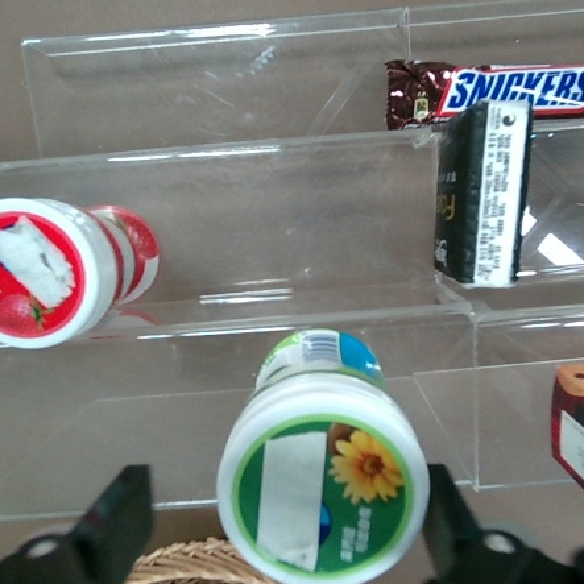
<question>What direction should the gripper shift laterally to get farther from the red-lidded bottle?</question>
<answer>Right</answer>
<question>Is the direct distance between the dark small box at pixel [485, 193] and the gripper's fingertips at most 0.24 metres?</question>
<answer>Yes</answer>
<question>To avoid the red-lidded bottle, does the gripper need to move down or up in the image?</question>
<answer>Down</answer>
